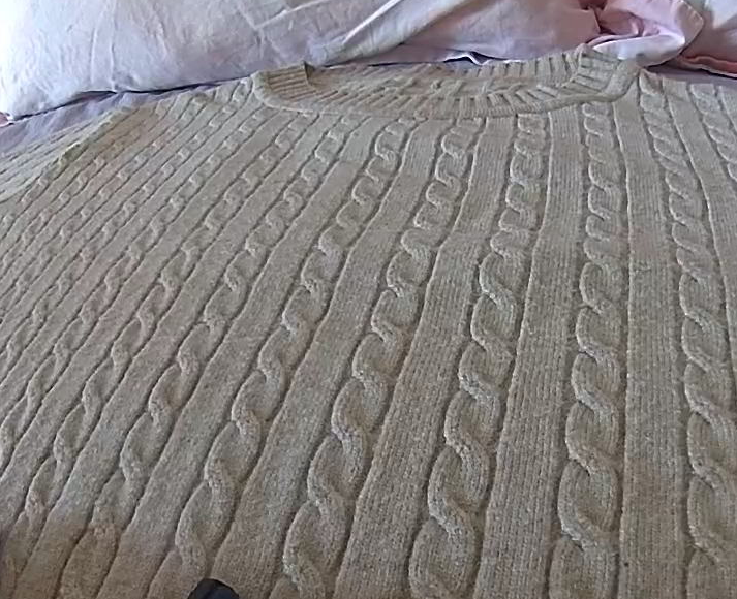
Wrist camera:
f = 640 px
If you stretched a string from the point at (471, 91) straight to the point at (464, 304), how long would it be? Use centimetres. Digits only.
19.1
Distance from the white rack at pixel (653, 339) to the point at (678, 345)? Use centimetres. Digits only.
Not visible
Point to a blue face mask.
Not found
